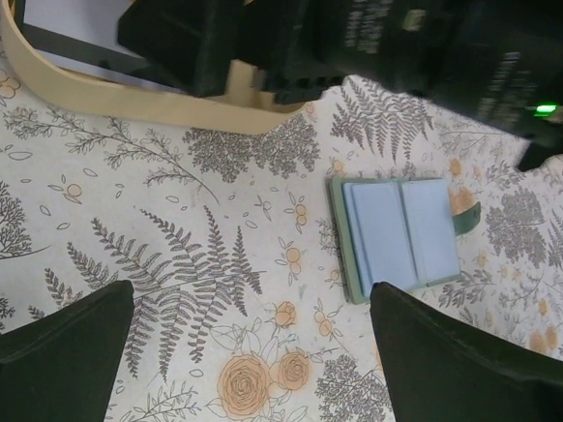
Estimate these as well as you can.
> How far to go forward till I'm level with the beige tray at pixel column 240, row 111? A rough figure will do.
About 15 cm
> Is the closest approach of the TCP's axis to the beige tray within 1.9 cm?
No
